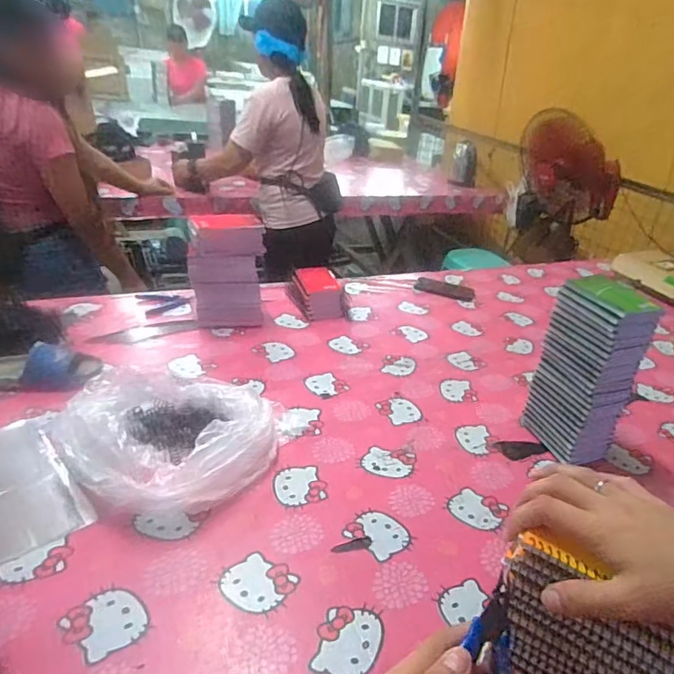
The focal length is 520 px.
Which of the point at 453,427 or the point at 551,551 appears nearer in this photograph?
the point at 551,551

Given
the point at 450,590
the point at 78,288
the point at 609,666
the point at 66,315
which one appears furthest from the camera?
the point at 78,288

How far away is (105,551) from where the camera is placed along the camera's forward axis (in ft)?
2.158

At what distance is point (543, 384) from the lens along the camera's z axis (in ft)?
2.767

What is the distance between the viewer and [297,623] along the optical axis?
565 mm

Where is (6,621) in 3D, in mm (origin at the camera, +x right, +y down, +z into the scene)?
(-341, 303, 573)

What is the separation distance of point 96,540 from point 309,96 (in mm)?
1743

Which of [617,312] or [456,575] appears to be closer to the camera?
[456,575]

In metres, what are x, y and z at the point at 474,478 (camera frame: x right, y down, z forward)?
(0.223, 0.228, 0.783)

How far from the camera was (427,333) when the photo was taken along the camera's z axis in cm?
121.7

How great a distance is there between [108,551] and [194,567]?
0.110 meters

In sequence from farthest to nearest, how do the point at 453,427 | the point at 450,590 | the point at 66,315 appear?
the point at 66,315
the point at 453,427
the point at 450,590

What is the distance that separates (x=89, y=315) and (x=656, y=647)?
120.4 cm

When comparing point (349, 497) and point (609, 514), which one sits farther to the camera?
point (349, 497)

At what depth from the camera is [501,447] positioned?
85.2cm

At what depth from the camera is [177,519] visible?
2.293 feet

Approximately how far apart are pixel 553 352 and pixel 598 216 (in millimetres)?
1670

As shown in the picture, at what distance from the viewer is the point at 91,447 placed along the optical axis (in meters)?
0.707

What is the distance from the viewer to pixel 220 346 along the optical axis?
1123 mm

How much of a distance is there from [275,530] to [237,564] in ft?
0.212

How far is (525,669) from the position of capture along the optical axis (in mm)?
358

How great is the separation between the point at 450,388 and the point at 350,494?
362mm

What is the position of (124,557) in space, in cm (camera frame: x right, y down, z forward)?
(-25.2, 27.2, 64.8)
